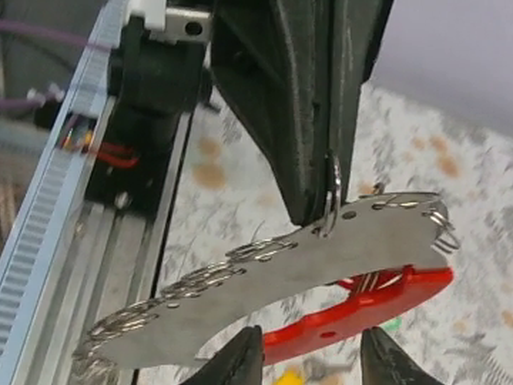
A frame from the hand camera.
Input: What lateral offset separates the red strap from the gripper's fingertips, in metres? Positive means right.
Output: 0.027
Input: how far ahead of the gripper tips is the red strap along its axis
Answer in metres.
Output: 0.024
